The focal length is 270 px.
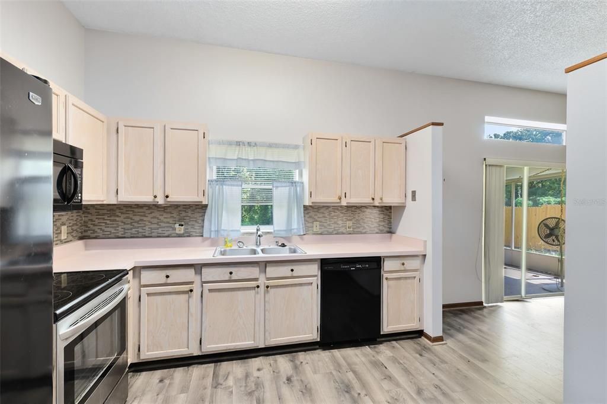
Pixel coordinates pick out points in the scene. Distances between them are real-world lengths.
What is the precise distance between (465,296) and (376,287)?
185 cm

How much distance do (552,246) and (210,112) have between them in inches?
207

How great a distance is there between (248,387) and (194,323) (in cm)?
70

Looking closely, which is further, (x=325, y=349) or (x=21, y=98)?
(x=325, y=349)

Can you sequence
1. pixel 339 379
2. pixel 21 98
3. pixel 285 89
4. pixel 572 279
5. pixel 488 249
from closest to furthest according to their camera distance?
pixel 21 98
pixel 572 279
pixel 339 379
pixel 285 89
pixel 488 249

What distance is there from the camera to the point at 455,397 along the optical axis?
200 cm

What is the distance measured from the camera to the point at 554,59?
3.20m

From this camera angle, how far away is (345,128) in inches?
134

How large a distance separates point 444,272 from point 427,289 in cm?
101

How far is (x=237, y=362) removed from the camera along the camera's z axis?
95.1 inches

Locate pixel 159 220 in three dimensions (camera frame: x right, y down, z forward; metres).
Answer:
(-1.52, 0.19, 2.86)

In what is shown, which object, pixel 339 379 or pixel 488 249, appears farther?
pixel 488 249

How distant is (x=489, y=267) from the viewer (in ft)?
12.5

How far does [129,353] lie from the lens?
7.30ft

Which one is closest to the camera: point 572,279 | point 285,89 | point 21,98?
point 21,98

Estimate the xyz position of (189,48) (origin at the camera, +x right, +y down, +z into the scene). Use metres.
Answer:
(-1.25, -1.68, 2.96)

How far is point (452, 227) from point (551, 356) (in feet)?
5.35

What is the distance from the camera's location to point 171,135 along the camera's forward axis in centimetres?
259

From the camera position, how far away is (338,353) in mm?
2570

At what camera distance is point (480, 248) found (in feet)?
12.5

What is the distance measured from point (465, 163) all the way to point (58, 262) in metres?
4.65

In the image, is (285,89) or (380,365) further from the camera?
(285,89)

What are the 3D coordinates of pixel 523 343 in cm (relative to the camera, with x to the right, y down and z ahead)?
(229, 147, 282)
